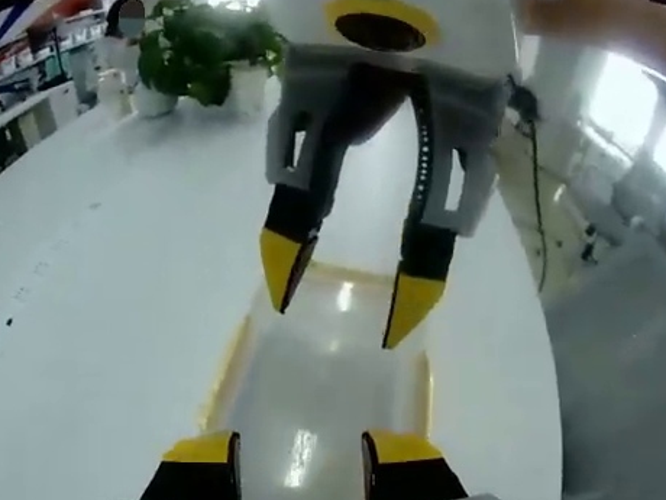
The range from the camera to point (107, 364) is 190mm.
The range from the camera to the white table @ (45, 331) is 194mm.
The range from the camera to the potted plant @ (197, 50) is 427mm.
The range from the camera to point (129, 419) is 164mm.
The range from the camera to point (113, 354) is 199mm.
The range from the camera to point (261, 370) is 215mm.
